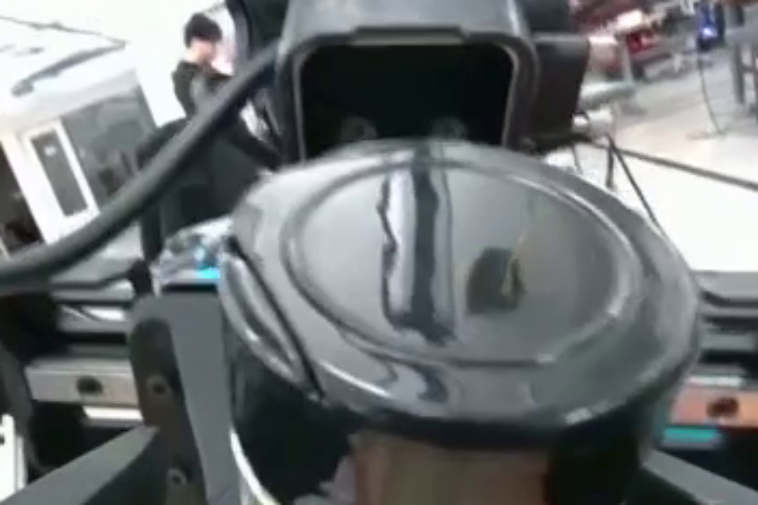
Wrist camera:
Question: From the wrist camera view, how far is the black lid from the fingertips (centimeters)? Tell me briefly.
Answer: The black lid is located 5.3cm from the end effector's fingertips.

